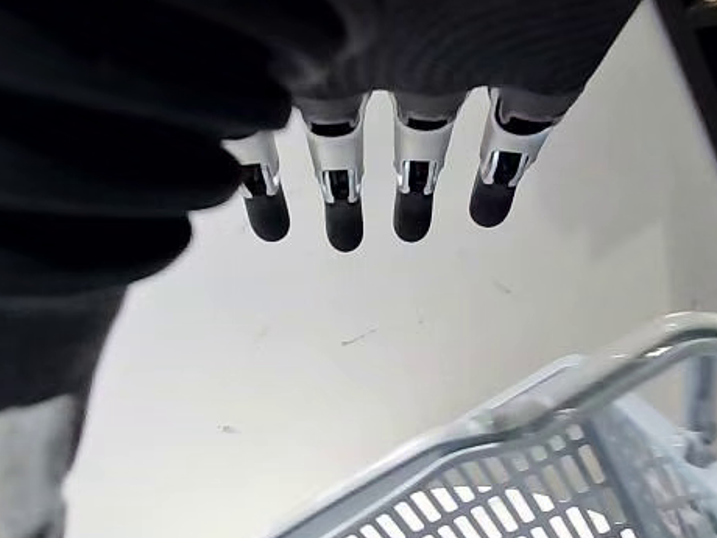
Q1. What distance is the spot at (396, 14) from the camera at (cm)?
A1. 6.7 centimetres.

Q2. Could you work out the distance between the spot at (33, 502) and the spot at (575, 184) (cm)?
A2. 64.7 centimetres.

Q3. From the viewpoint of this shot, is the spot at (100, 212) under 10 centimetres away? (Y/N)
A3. Y.

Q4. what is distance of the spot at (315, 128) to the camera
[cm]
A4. 15.3 centimetres.

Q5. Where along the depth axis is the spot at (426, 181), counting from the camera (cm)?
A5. 17.3 centimetres.

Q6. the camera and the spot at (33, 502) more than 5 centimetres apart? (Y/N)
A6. Y.

